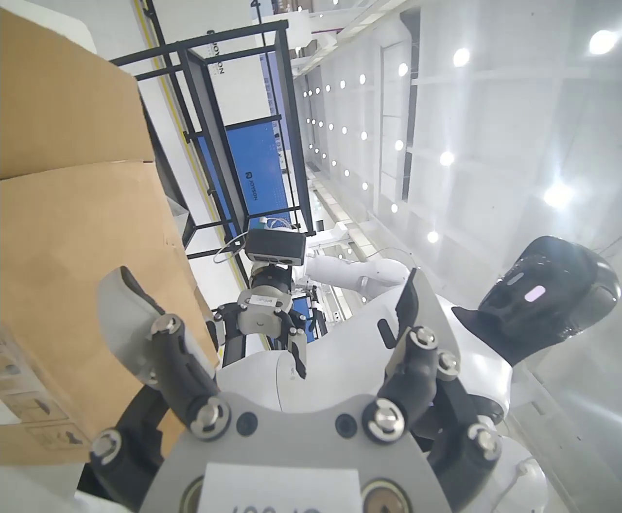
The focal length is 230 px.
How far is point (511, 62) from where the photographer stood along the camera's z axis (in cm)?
317.7

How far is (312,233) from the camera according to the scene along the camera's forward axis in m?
1.141

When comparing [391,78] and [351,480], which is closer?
[351,480]

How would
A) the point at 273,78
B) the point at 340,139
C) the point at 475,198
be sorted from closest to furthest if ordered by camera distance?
1. the point at 273,78
2. the point at 475,198
3. the point at 340,139

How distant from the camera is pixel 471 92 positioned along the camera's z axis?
12.451ft

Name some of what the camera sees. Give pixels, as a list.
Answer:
- brown cardboard box [73,219]

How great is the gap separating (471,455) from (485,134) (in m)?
5.477

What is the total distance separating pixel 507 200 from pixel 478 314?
4840 millimetres

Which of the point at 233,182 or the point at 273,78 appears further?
the point at 273,78

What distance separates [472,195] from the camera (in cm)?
435.0

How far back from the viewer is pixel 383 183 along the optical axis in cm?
582.5

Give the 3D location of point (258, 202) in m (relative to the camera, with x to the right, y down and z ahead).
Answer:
(-0.528, -0.792, 3.148)

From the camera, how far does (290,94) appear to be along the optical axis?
822 mm

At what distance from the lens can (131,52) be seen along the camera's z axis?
1737 mm

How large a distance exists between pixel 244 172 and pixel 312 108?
444.4 cm

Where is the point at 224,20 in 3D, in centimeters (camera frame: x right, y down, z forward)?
(-71.9, -238.4, 214.2)

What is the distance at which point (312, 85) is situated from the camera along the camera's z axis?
5.825 m

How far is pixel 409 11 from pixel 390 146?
250.4 cm
